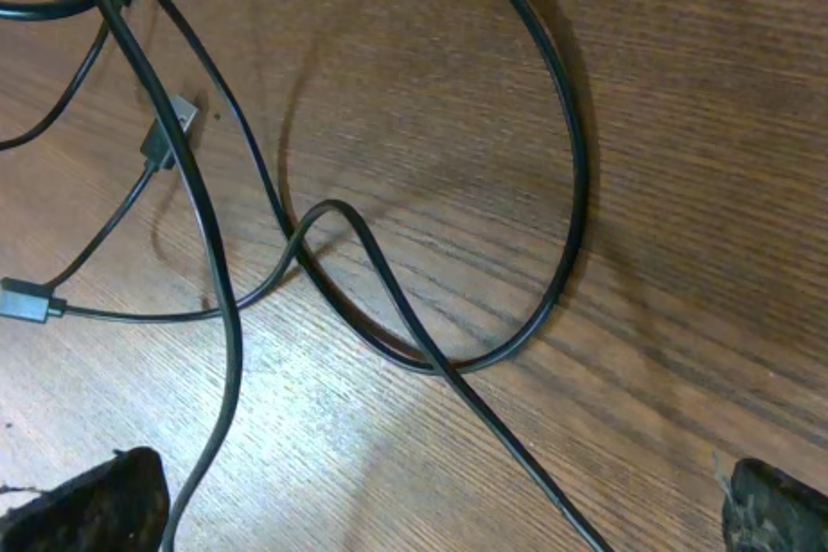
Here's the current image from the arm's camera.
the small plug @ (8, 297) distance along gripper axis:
12 centimeters
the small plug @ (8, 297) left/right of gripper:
Left
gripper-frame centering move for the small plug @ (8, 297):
Left by 17 centimeters, then down by 3 centimeters
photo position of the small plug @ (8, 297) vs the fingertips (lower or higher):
Higher
